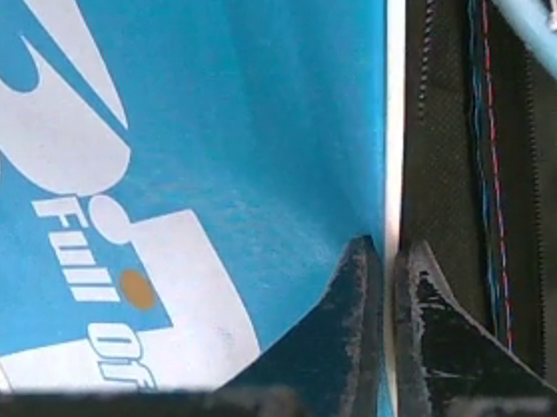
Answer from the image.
Order point x=44, y=120 and point x=20, y=306 by distance to the camera: which is closest? Return JSON.
Answer: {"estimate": "point x=44, y=120"}
How far is point x=444, y=214 from me, looking through this camera? Use cm. Return JSON.
Answer: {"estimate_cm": 22.3}
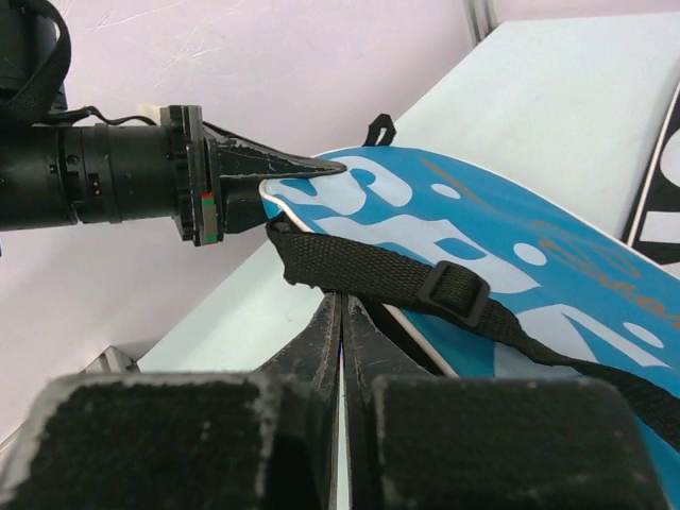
Order point x=17, y=186 and point x=558, y=476 by distance to the camera: which is closest? Return JSON.
Answer: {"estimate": "point x=558, y=476"}
How far is point x=495, y=26 from me, looking through this camera? Use cm. Return JSON.
Answer: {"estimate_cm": 64.5}
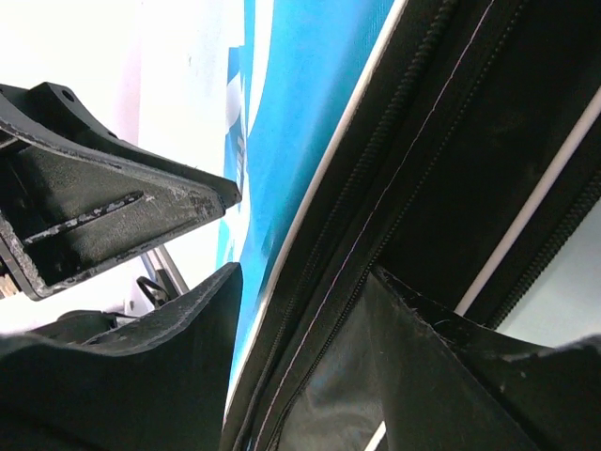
Order point x=547, y=223 and point x=318, y=288 by distance to the camera: which is closest? Return JSON.
Answer: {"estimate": "point x=547, y=223"}
How far is point x=287, y=416 from me, looking through this camera? Use cm. Return JSON.
Answer: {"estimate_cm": 20.4}
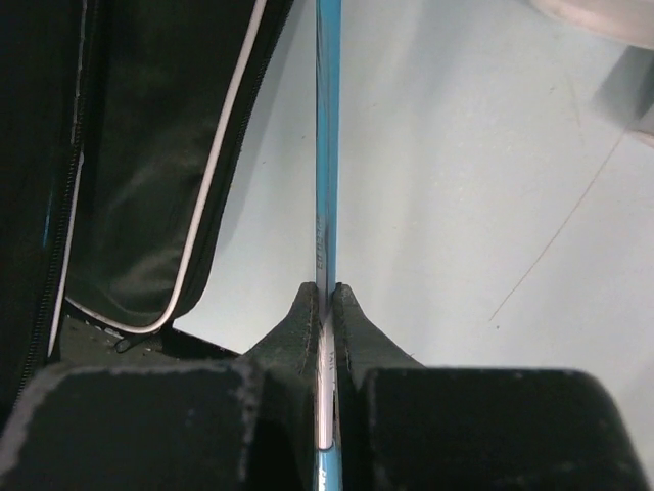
Order point x=110, y=56 and point x=382, y=316 by distance to the camera: which is closest? Return JSON.
Answer: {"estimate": "point x=110, y=56"}
How far is point x=195, y=32 from me, looking through this camera? Use cm. Return JSON.
Answer: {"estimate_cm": 15.3}
